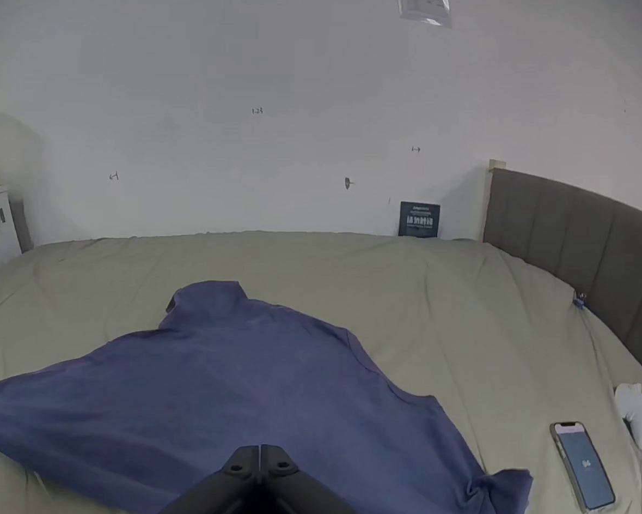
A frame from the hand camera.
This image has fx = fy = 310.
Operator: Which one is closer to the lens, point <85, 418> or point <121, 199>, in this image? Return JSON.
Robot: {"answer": "point <85, 418>"}
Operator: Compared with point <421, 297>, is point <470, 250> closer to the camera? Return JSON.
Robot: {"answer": false}
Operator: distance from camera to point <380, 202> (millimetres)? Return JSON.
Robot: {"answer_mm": 1242}
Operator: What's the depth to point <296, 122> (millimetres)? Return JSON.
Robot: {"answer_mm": 1129}
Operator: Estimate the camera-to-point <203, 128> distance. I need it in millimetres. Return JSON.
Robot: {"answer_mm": 1102}
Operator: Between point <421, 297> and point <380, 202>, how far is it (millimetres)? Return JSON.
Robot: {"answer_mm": 670}
